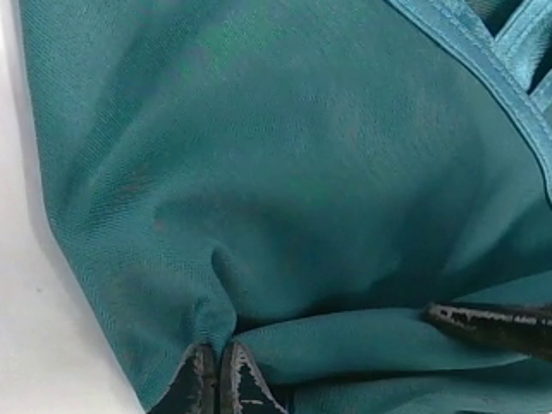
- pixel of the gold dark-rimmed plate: can't see any gold dark-rimmed plate
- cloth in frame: 1
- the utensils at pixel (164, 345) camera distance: no utensils in view
